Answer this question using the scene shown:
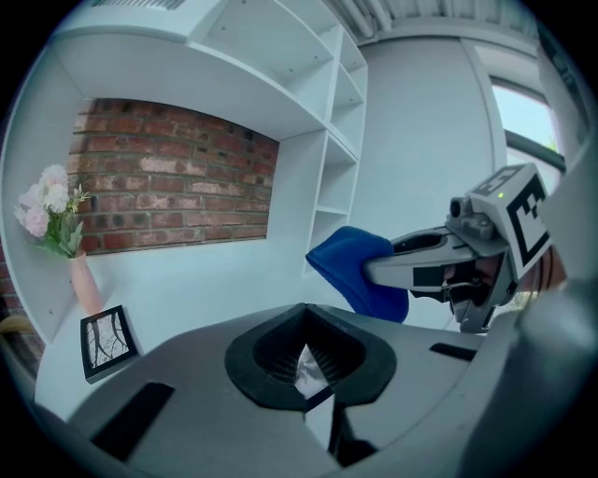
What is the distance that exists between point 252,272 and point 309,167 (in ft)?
1.31

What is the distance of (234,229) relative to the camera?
56.2 centimetres

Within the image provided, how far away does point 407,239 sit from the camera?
0.14m

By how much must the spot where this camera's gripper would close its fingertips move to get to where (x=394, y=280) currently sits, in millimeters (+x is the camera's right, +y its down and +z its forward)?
(77, -14, 2)

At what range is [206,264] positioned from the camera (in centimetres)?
42.7

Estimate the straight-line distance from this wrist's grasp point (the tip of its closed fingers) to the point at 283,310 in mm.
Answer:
26

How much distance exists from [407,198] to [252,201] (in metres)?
0.84

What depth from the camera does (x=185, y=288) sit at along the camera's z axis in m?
0.30

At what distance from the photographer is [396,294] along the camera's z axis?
12.7 centimetres

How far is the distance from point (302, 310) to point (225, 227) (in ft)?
1.76

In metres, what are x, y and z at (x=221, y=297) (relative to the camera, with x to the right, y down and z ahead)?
(-0.203, 0.154, 0.316)

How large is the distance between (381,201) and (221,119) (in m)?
0.91

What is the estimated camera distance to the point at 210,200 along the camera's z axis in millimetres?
455

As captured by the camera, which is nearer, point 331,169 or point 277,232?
point 277,232

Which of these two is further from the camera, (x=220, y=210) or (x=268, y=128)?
(x=220, y=210)

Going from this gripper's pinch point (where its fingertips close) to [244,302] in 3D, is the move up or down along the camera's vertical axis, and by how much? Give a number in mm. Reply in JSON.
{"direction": "down", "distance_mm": 113}

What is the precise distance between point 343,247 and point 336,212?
41.5cm

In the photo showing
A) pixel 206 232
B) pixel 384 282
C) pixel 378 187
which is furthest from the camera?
pixel 378 187

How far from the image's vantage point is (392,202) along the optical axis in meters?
0.75

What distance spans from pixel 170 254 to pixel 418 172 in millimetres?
1191

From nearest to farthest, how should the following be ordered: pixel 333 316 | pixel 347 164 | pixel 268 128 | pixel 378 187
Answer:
pixel 333 316 < pixel 268 128 < pixel 347 164 < pixel 378 187

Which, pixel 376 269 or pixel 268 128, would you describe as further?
pixel 268 128

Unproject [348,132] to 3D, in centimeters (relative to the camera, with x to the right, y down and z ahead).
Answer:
(22.1, -50.1, 55.9)

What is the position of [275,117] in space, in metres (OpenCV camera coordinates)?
(-0.077, -0.352, 0.333)

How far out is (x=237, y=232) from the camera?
0.58m

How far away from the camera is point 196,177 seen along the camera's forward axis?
39.4cm

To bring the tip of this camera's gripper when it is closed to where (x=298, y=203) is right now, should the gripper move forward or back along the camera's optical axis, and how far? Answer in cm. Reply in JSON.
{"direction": "forward", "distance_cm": 34.9}
